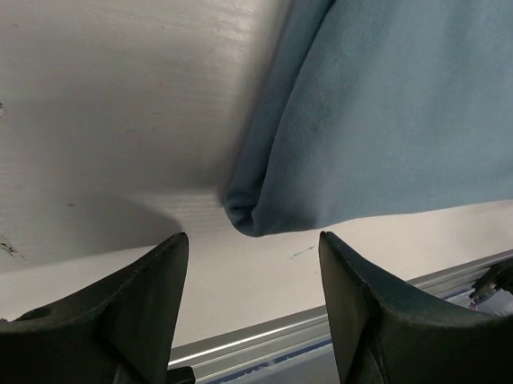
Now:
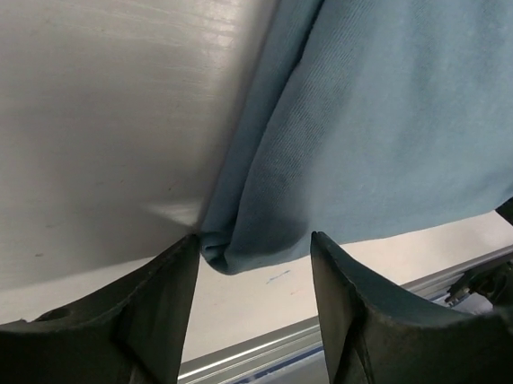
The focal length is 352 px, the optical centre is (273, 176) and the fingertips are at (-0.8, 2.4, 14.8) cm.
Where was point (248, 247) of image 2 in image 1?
[272, 213]
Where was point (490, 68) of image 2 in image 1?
out of view
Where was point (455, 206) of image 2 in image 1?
[486, 184]
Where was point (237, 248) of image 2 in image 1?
[262, 212]
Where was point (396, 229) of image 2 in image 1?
[425, 204]
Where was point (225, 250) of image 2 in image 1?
[252, 211]
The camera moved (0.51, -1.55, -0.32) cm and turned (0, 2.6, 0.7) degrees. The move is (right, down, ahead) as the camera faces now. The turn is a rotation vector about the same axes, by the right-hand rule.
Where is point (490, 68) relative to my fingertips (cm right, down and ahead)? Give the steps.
Match in image 1: out of view, so can't triangulate
Depth: about 15.1 cm
Right of the camera = (x - centre x) * depth / focal length = (490 - 273) * 15.1 / 352 = 9.3 cm
Down from the camera = (y - centre y) * depth / focal length = (68 - 176) * 15.1 / 352 = -4.6 cm
From the fingertips = (right, down, depth) - fingertips = (9.3, -4.6, 15.1) - (-0.8, 2.4, 14.8) = (10.1, -7.0, 0.3) cm
Between the fingers? no
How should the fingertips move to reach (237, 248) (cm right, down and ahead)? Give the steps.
Match in image 1: (262, 212)
Lens distortion: small
Without the rotation = (262, 212) rotated by (0, -2.6, -0.7) degrees = (246, 212)
Disparity in y = 212 - 248 = -36 px
Pixels from centre = 212 - 176 = 36 px
Depth = (focal length * move down - pixels from centre * move ahead) / disparity = (352 * (-1.55) - 36 * (-0.32)) / (-36) = (-545.6 - (-11.52)) / (-36) = -534.08 / (-36) = 14.8 cm
Right of the camera = (x - centre x) * depth / focal length = (237 - 273) * 14.8 / 352 = -1.5 cm
Down from the camera = (y - centre y) * depth / focal length = (248 - 176) * 14.8 / 352 = 3.0 cm
From the fingertips = (right, down, depth) - fingertips = (-1.5, 3.0, 14.8) - (-0.8, 2.4, 14.8) = (-0.7, 0.6, 0.0) cm
Between the fingers? yes
